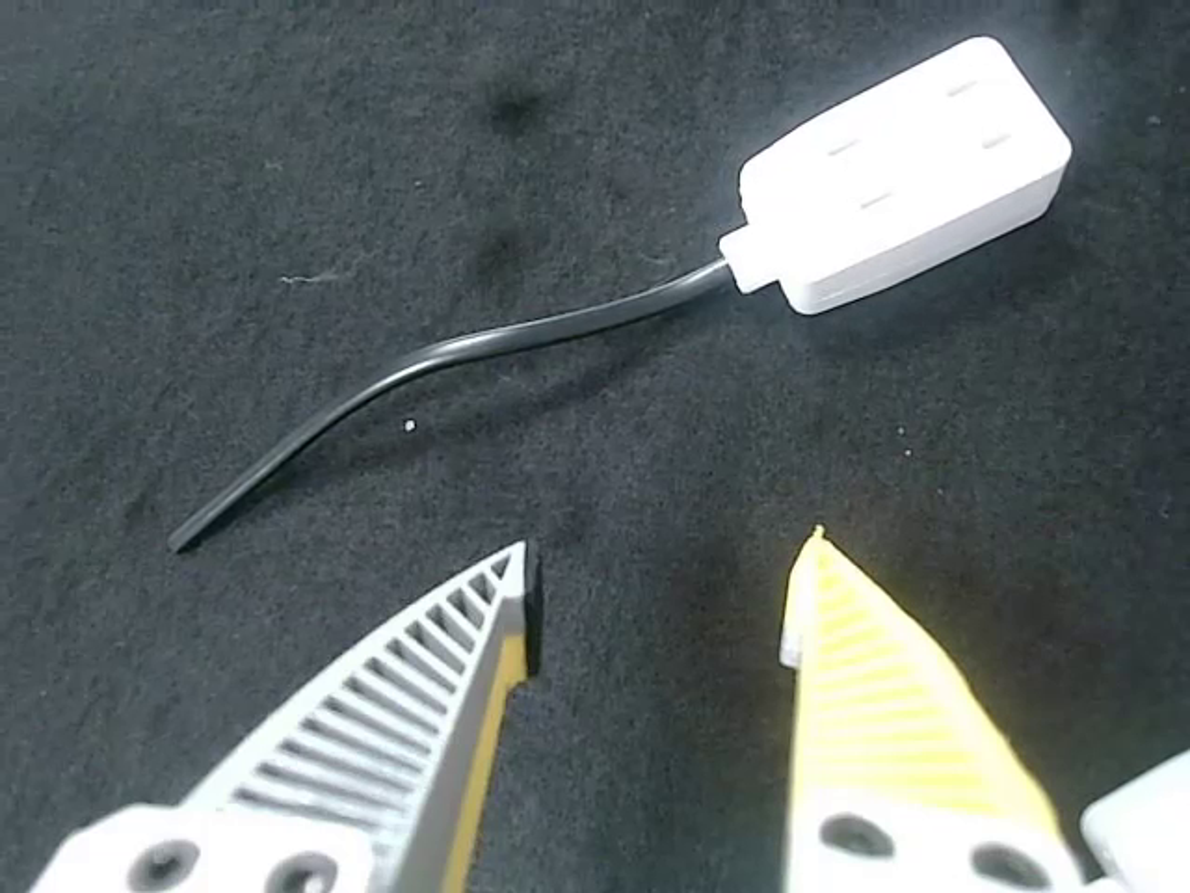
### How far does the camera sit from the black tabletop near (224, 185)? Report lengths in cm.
Depth: 20.9 centimeters.

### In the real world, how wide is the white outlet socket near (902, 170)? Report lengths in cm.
Around 3.3 centimeters across.

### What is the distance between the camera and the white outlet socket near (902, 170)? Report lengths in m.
Roughly 0.146 meters from the viewpoint.

